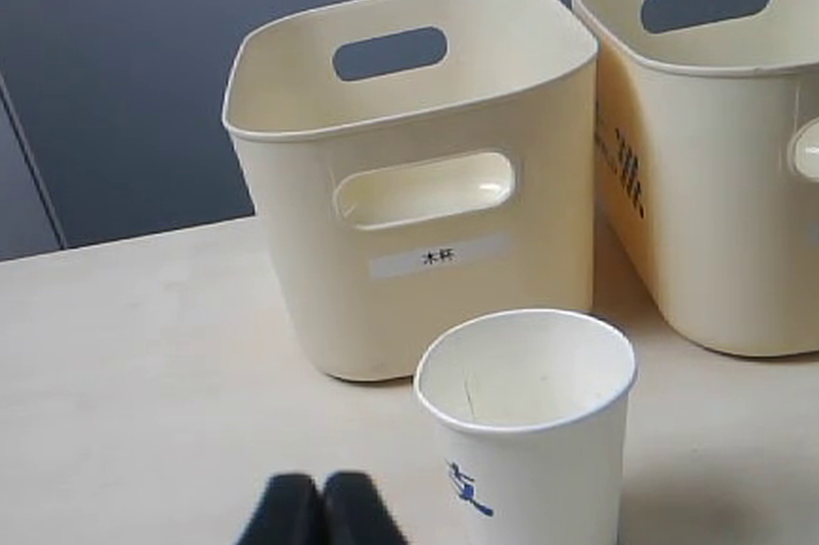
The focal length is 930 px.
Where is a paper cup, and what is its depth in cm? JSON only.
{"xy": [523, 391], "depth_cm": 39.4}
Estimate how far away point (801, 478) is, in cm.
39.2
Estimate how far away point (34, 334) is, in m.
0.644
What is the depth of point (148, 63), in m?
0.993
